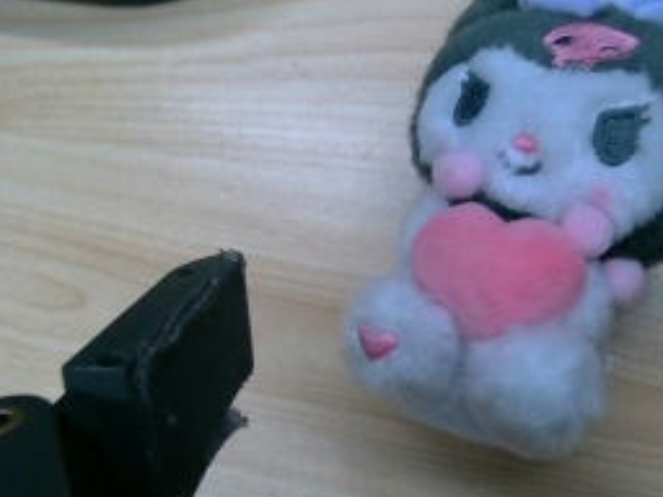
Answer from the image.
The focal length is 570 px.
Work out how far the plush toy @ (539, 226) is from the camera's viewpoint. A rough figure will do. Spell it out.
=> ten centimetres
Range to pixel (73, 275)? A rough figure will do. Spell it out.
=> seventeen centimetres
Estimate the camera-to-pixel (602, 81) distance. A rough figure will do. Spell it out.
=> ten centimetres
